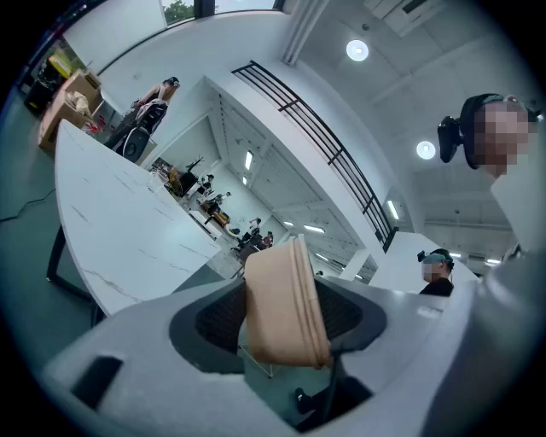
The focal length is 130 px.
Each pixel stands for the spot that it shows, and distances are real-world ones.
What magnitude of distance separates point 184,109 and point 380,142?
5.094m

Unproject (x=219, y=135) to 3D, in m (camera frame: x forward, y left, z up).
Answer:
(4.106, 2.121, 3.019)

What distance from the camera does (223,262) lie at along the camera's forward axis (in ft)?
11.004

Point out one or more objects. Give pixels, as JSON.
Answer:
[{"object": "table", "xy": [119, 230]}]

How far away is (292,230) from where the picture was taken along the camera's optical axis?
6.078 m

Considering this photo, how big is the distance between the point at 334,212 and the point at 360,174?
1.257 m

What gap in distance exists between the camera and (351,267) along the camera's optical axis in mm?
2891

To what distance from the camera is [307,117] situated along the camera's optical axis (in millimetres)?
2470

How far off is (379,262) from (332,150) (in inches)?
130.79

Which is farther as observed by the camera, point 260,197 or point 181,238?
point 260,197

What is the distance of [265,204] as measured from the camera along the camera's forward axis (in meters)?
5.941

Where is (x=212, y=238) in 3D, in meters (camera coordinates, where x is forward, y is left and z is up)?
(2.009, 1.067, -0.370)

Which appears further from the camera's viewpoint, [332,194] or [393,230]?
[393,230]

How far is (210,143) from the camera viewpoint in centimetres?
425.3

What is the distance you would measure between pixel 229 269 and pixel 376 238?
4030 millimetres

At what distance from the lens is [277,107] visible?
2318mm

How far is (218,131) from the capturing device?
152.14 inches

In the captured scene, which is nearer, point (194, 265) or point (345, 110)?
point (194, 265)
